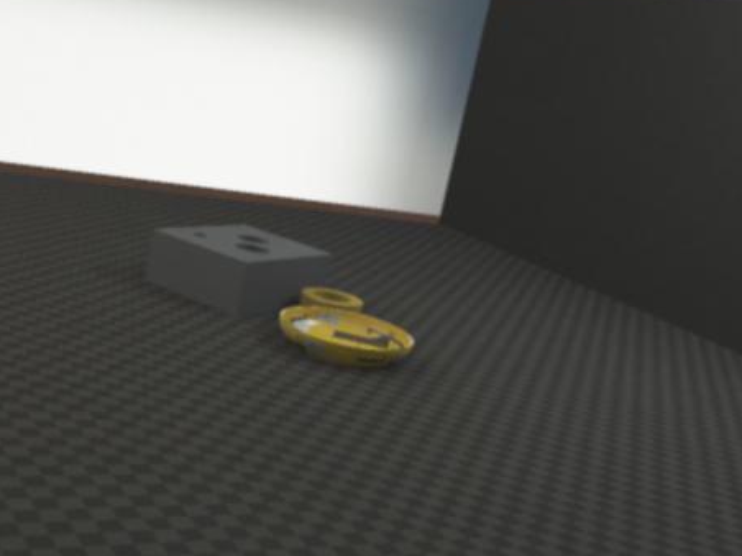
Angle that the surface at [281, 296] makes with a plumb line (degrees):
0 degrees
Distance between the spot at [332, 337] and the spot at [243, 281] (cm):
8.2 centimeters
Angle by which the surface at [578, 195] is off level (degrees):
90 degrees
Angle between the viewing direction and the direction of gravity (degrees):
78 degrees
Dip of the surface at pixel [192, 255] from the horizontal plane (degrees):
90 degrees
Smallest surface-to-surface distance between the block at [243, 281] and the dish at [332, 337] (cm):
3.9 centimeters
